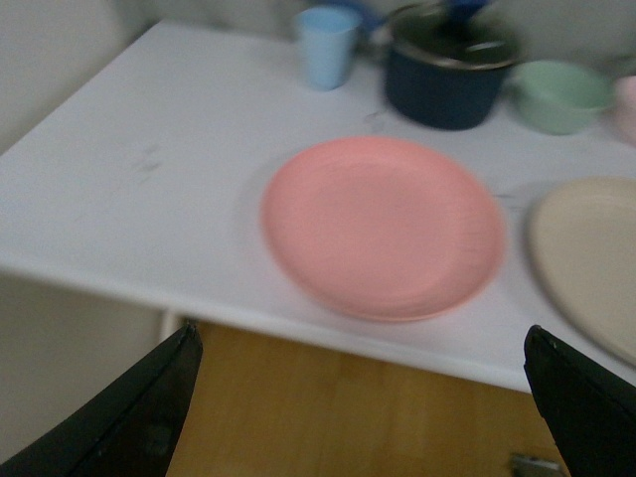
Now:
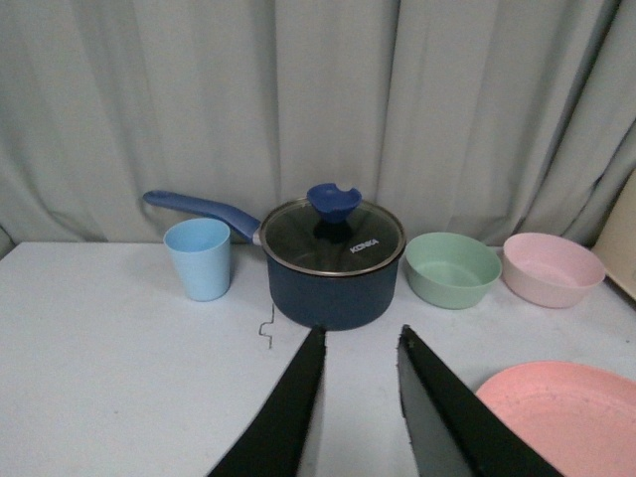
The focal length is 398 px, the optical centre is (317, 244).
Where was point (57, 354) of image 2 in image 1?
[202, 107]
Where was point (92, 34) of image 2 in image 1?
out of view
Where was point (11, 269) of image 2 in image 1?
[156, 41]
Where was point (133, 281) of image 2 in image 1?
[259, 65]
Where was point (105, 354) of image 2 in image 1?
[240, 113]
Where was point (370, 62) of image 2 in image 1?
out of view
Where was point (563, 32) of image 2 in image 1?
out of view
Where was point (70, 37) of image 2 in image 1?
out of view
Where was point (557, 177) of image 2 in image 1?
out of view
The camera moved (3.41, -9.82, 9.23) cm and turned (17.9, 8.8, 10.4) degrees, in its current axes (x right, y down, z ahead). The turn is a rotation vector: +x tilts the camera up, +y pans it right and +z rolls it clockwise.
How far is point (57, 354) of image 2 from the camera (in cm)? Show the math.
In image 1: (202, 107)
Lens distortion: small
With the camera's turn undone = (202, 107) rotated by (-17.9, -8.8, -10.4) degrees = (127, 260)
Disparity in y = 260 - 354 = -94 px
Pixels from centre = 260 - 244 = 16 px
Depth = (focal length · move down - pixels from centre · move ahead) / disparity = (398 · (-9.82) - 16 · 9.23) / (-94) = (-3908.36 - 147.68) / (-94) = -4056.04 / (-94) = 43.1 cm
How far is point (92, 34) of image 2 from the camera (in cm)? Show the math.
In image 1: out of view, so can't triangulate
Depth ≈ 40.3 cm
